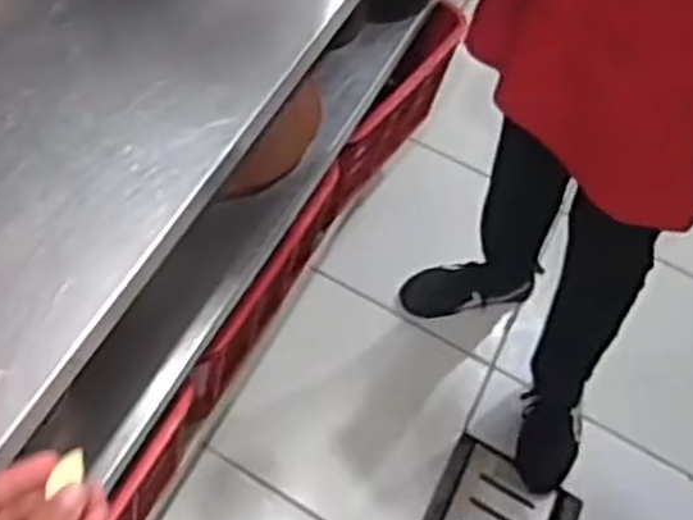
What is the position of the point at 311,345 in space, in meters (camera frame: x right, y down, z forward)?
(-0.068, 0.143, 1.571)

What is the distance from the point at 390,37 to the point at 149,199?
0.717 m

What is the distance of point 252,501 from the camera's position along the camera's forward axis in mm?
1443

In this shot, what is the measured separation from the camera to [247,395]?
1530 mm

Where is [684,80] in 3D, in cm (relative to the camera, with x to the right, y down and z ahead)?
(38.9, -21.6, 107.1)

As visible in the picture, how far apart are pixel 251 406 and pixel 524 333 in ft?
1.709

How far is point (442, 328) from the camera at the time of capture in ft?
5.525

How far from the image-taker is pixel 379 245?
5.497ft

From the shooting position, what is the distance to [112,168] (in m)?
0.755

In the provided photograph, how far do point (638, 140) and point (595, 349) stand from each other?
439 mm

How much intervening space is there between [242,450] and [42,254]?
33.66 inches

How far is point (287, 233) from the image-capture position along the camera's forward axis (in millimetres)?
1233

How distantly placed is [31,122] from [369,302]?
913 millimetres

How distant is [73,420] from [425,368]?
2.380 feet

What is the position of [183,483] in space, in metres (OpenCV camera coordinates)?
(-0.260, 0.342, 1.397)

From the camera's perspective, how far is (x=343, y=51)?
4.229ft

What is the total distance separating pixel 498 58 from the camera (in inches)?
46.82

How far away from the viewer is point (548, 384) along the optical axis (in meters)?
1.528
